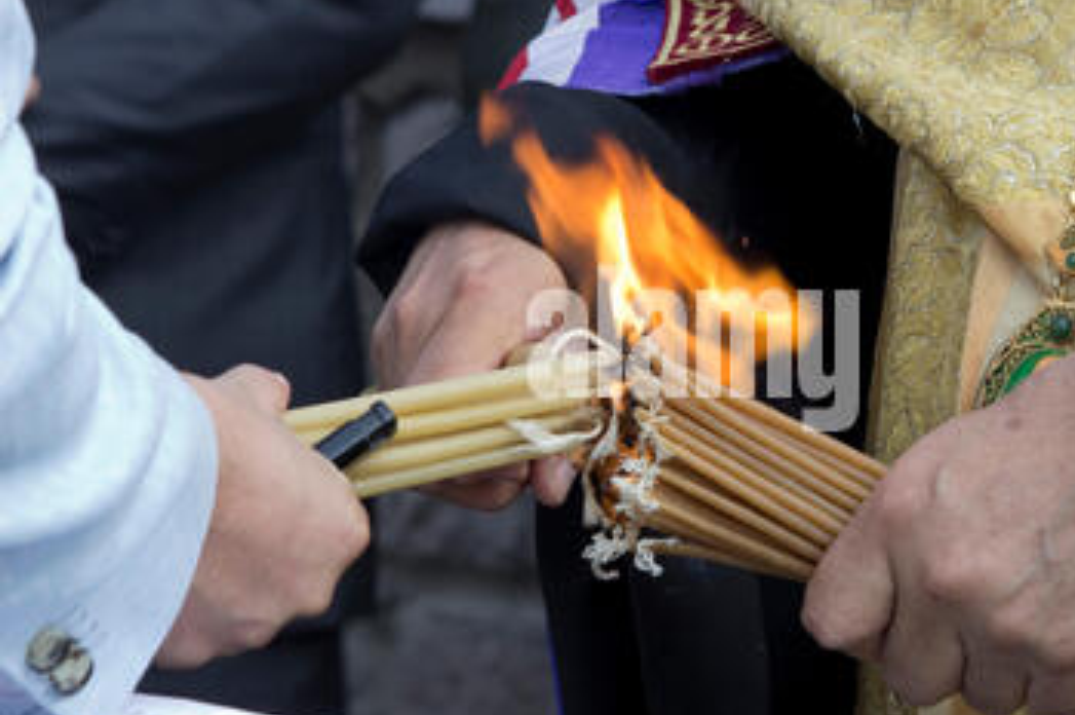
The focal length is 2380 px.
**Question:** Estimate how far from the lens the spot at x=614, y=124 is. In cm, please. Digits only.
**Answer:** 69.3

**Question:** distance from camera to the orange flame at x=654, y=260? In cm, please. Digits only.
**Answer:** 67.6

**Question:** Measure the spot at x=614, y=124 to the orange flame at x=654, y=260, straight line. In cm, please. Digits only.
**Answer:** 4.5

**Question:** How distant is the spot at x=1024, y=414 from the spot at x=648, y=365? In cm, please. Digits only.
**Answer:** 9.3

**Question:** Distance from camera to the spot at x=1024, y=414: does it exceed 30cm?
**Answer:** yep

